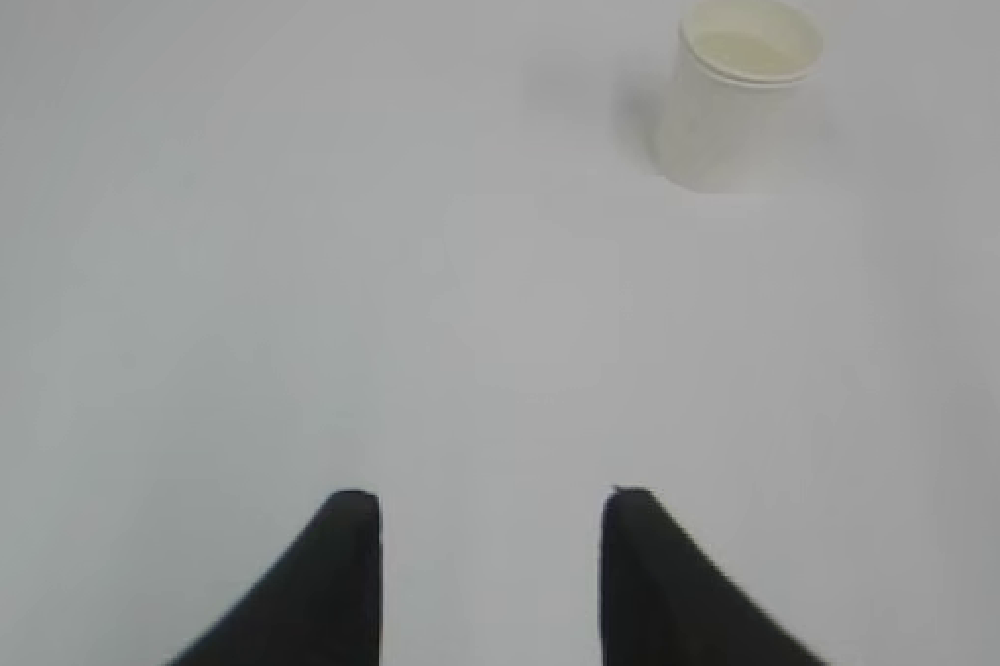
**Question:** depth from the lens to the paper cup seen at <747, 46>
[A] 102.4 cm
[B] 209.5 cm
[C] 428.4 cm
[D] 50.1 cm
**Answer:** D

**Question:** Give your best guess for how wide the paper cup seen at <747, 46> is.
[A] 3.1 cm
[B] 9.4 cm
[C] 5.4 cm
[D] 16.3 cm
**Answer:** C

